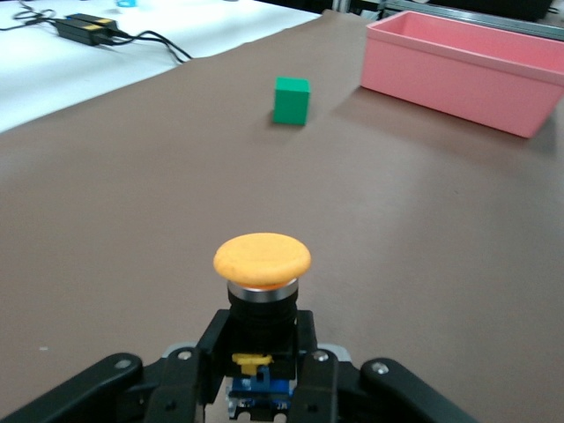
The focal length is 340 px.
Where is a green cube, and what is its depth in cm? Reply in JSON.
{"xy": [293, 92], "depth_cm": 46.2}
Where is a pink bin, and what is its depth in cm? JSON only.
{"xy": [496, 78], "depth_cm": 50.7}
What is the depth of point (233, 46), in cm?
77.4
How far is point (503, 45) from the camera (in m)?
0.643
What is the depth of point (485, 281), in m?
0.303
